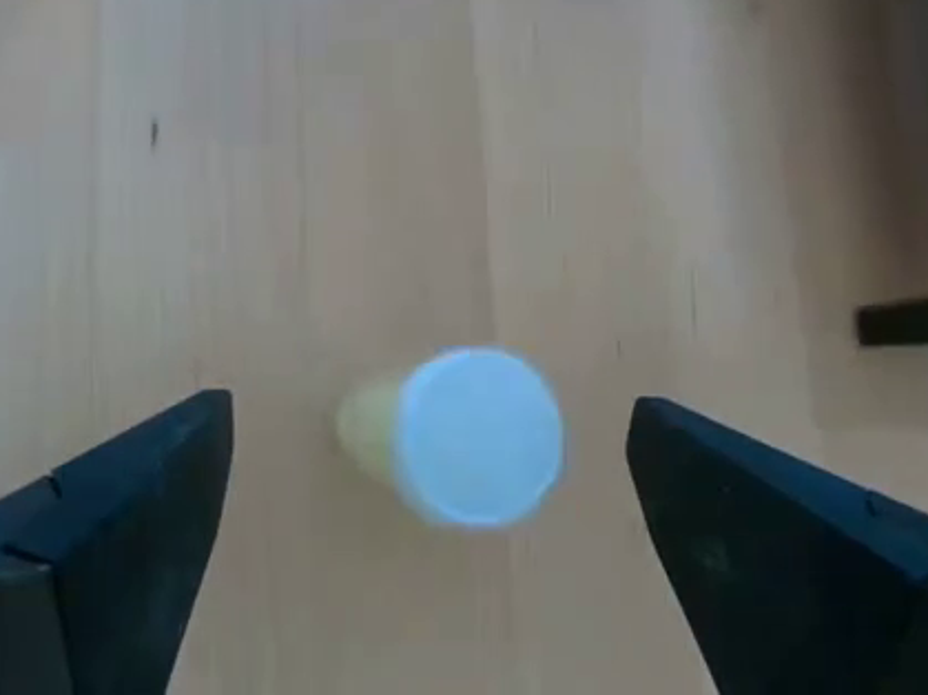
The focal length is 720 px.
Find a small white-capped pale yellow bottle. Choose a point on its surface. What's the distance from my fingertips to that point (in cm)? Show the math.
Where the fingertips would meet: pixel (435, 426), depth: about 11.0 cm
Small white-capped pale yellow bottle: pixel (464, 437), depth: about 10.8 cm
Forward = object depth - fingertip depth = 10.8 - 11.0 = -0.2 cm
Right of the fingertips: about 0.4 cm
Down from the fingertips: about 0.1 cm
Straight-line distance = sqrt(forward^2 + right^2 + down^2) = sqrt((-0.2)^2 + 0.4^2 + 0.1^2) = 0.5 cm
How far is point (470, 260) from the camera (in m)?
0.178
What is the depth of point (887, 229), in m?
0.212
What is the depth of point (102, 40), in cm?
16.2
